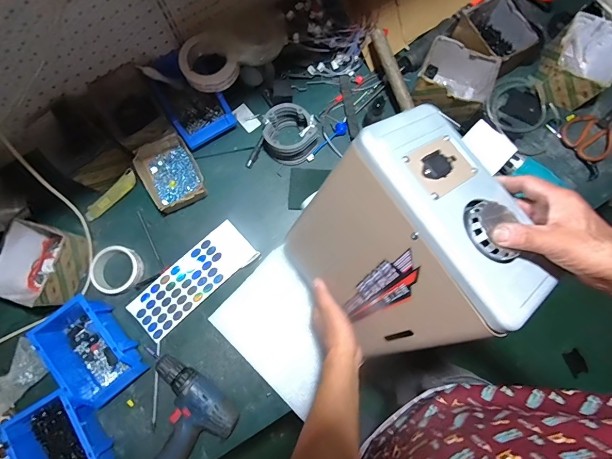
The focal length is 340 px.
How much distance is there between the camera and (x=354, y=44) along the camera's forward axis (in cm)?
72.1

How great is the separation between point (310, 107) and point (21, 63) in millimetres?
522

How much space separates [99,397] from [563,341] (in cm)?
159.9

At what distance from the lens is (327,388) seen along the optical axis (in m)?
0.452

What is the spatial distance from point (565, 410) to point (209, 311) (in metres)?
0.570

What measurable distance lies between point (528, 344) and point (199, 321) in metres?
1.388

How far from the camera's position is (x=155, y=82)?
0.686 m

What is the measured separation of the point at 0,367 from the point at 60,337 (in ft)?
0.455

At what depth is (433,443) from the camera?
287mm

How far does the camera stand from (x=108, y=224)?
710 millimetres

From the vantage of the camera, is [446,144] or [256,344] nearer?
[446,144]

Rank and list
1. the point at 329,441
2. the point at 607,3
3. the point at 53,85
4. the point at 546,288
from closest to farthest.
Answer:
the point at 546,288 → the point at 329,441 → the point at 53,85 → the point at 607,3

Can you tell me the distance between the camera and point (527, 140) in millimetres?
753

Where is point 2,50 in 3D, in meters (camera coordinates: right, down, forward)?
(-0.476, -0.281, 0.533)

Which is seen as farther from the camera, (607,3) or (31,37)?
(607,3)

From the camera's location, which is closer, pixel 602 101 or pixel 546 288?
pixel 546 288

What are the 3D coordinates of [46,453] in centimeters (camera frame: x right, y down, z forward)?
(-46.4, 40.1, 60.8)

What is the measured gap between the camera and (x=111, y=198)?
0.718 metres

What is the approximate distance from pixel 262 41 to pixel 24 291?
672 millimetres

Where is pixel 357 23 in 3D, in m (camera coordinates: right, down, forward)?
(0.107, -0.427, 0.703)

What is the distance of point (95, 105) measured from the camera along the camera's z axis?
65.4 centimetres

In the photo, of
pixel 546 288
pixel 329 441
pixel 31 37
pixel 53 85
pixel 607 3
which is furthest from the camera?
pixel 607 3

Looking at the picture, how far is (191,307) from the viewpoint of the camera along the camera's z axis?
0.682m
